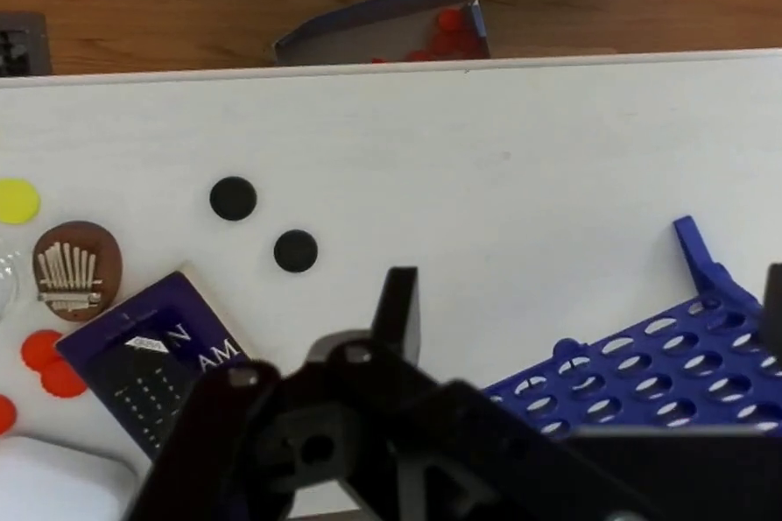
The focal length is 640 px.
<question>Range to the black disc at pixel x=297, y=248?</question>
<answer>It's 48.1 centimeters away.</answer>
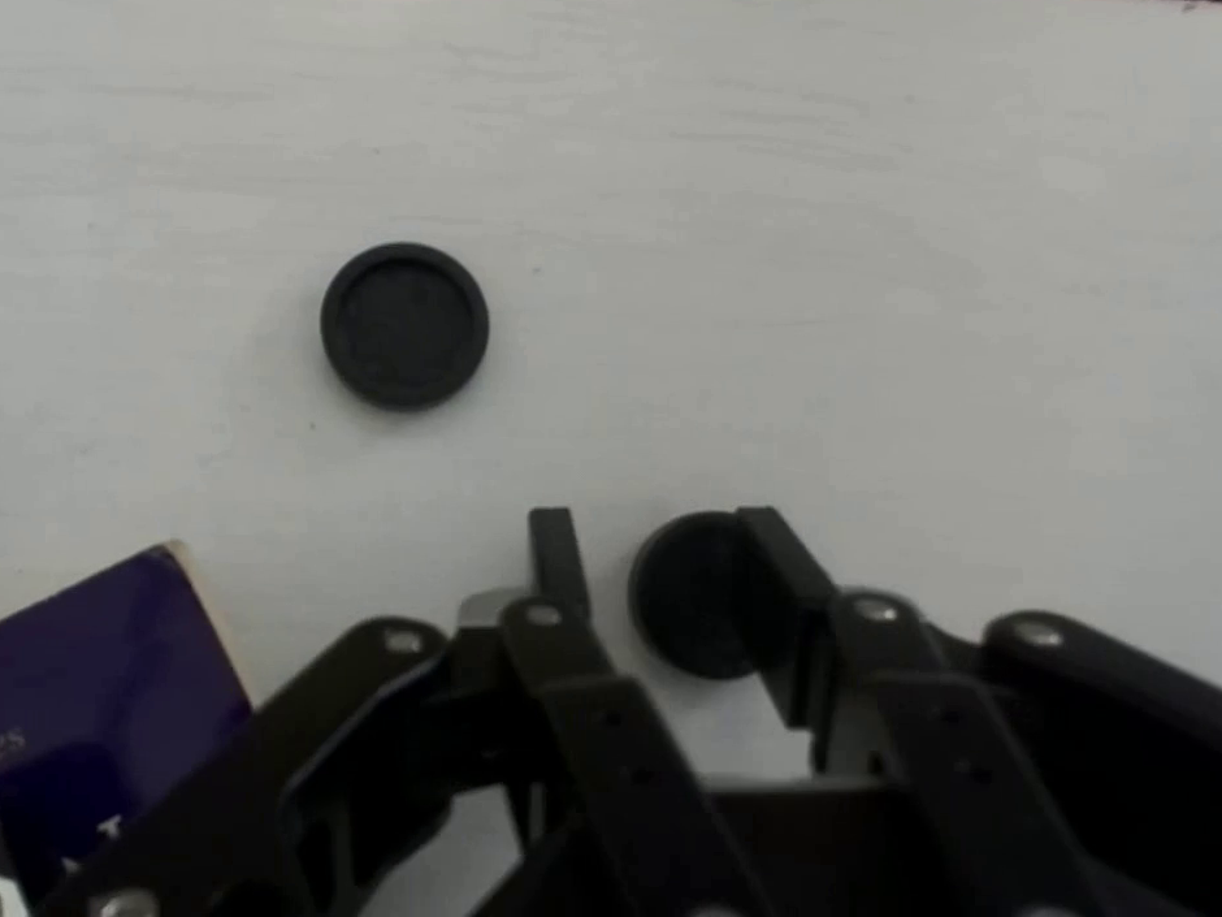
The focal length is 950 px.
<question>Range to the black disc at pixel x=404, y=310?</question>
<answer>It's 17.8 centimeters away.</answer>
